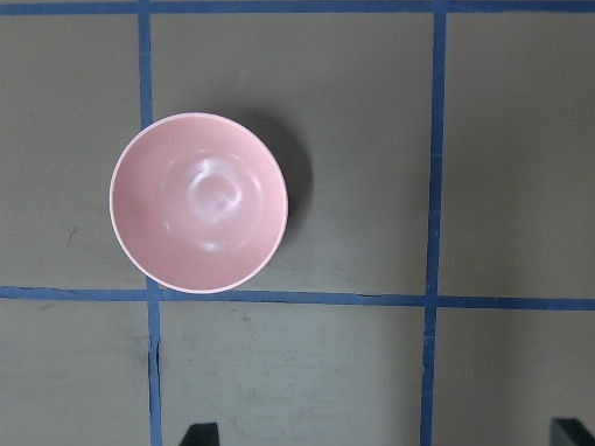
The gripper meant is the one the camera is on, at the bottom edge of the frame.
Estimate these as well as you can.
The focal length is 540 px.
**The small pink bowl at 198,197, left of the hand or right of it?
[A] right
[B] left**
[B] left

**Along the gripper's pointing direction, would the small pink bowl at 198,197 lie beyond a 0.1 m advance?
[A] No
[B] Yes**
[B] Yes

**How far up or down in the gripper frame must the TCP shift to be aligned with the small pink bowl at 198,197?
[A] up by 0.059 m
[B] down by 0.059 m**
[A] up by 0.059 m

